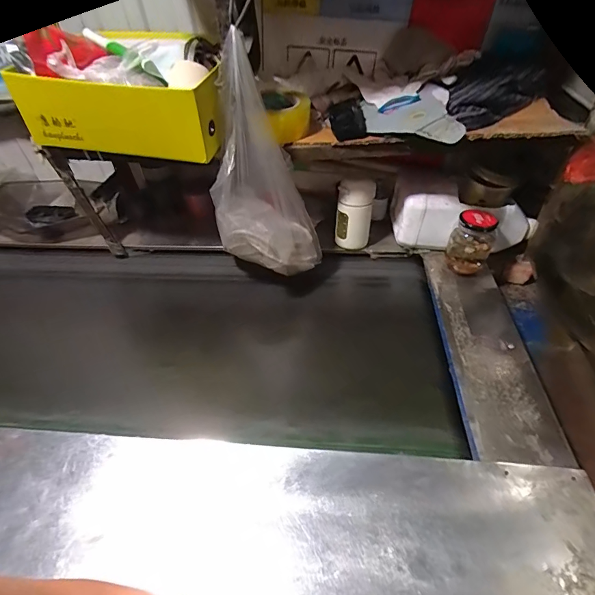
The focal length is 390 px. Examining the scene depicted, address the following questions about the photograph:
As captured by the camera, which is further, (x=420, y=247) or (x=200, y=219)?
(x=200, y=219)

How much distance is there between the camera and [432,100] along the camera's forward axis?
0.699m

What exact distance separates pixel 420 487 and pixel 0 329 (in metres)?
0.995

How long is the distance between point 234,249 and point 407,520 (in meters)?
0.528

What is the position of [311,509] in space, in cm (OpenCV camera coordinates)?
(1.7, 26.3, 49.1)

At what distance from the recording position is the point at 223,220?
74.6cm

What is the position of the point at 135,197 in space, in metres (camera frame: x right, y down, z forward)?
(-0.410, -0.251, 0.996)

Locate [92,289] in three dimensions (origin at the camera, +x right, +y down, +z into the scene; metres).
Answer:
(-0.467, -0.018, 0.899)

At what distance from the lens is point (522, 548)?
0.450 m

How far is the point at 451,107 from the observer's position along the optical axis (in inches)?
26.98

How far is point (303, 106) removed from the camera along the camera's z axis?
2.425 ft

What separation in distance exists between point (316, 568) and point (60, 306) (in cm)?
78.5

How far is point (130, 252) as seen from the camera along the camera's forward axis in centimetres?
93.3

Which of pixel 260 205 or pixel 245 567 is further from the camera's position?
pixel 260 205

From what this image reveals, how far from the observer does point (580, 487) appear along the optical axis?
499 millimetres

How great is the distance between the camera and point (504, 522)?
18.47 inches

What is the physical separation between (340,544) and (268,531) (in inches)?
3.42

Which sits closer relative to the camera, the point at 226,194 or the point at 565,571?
the point at 565,571

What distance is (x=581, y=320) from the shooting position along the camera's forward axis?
76.9 cm

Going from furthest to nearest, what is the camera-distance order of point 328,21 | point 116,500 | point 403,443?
point 328,21
point 403,443
point 116,500

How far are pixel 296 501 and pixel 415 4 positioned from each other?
90.3cm

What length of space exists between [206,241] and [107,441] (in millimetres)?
474

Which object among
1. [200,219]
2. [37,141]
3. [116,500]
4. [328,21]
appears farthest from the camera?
[200,219]
